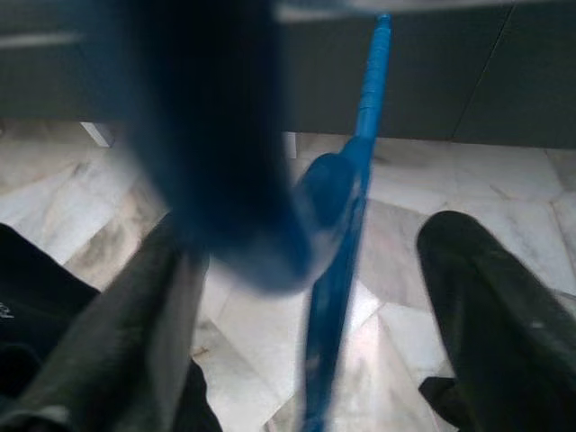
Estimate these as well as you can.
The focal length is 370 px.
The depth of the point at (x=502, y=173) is 90 cm.
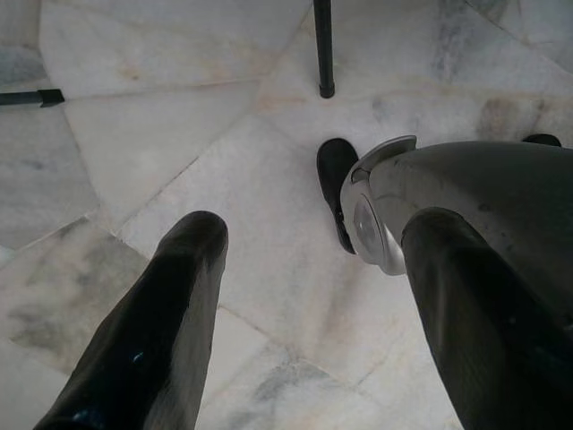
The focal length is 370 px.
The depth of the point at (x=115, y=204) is 61 cm.
